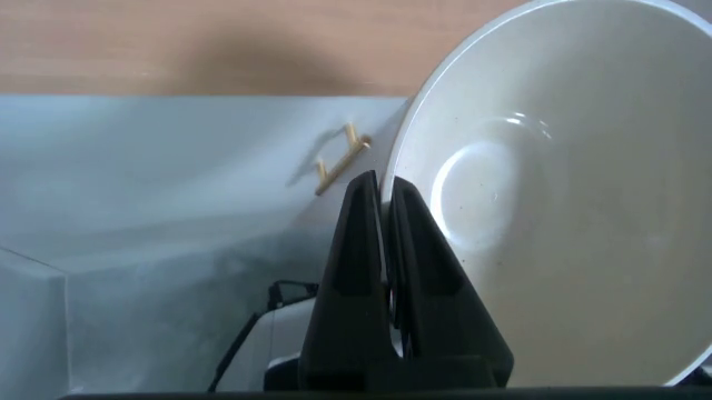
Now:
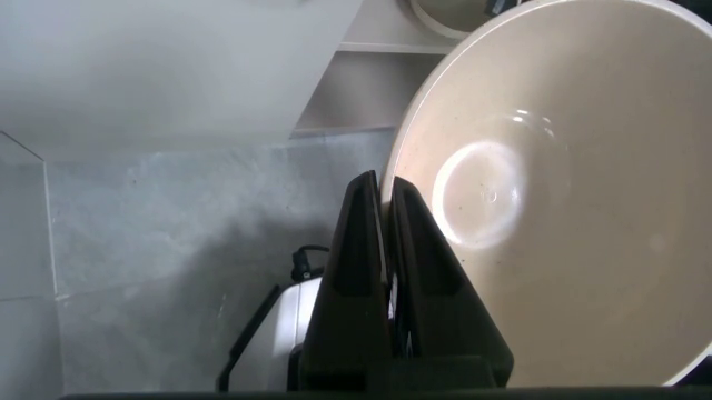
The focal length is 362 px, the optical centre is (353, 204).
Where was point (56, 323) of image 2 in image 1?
out of view
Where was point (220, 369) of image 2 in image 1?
out of view
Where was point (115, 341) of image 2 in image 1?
out of view
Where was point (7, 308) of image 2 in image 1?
out of view
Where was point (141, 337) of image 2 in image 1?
out of view
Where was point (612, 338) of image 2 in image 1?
out of view
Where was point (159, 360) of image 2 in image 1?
out of view
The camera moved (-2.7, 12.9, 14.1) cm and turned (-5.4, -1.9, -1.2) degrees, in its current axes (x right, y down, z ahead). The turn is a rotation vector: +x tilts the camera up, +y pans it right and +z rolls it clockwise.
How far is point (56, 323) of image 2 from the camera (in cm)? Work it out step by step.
Match in image 1: out of view, so can't triangulate
Estimated depth ≈ 62.6 cm
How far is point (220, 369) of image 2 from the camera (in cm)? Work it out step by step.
Match in image 1: out of view, so can't triangulate
Estimated depth ≈ 72.0 cm
